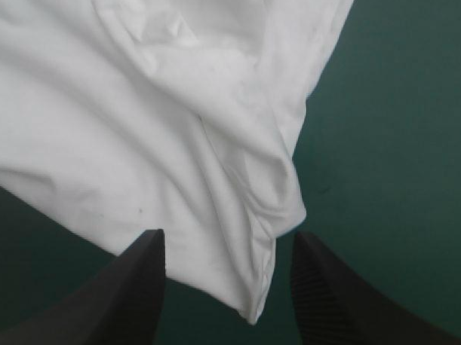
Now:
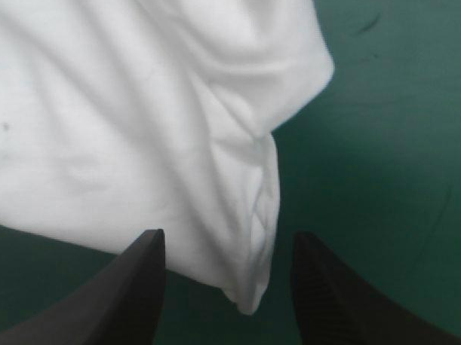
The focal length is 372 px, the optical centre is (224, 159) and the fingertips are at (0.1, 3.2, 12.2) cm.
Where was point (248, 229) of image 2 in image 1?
[261, 279]
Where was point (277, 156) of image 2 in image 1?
[274, 247]
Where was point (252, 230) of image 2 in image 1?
[263, 280]
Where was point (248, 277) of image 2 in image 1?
[257, 303]
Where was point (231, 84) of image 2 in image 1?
[264, 216]
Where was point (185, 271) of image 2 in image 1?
[221, 298]
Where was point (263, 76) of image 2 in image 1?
[278, 216]
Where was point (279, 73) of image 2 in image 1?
[284, 216]
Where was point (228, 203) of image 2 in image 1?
[255, 266]
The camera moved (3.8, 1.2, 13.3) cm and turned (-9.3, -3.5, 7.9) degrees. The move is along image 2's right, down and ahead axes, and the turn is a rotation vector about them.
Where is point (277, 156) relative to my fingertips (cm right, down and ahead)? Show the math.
In image 1: (274, 247)
Lens distortion: small
Corrected for the turn = (274, 247) rotated by (9.3, 3.5, -7.9) degrees = (303, 177)
Shift in x = 303 - 277 = 26 px
Pixels from centre = 303 - 224 = 79 px
Depth = (focal length * move right - pixels from centre * move ahead) / shift = (372 * 3.8 - 79 * 13.3) / 26 = (1413.6 - 1050.7) / 26 = 362.9 / 26 = 14.0 cm
Right of the camera = (x - centre x) * depth / focal length = (277 - 224) * 14.0 / 372 = 2.0 cm
Down from the camera = (y - centre y) * depth / focal length = (156 - 159) * 14.0 / 372 = -0.1 cm
From the fingertips = (right, down, depth) - fingertips = (2.0, -0.1, 14.0) - (0.1, 3.2, 12.2) = (1.9, -3.3, 1.8) cm
Between the fingers? no
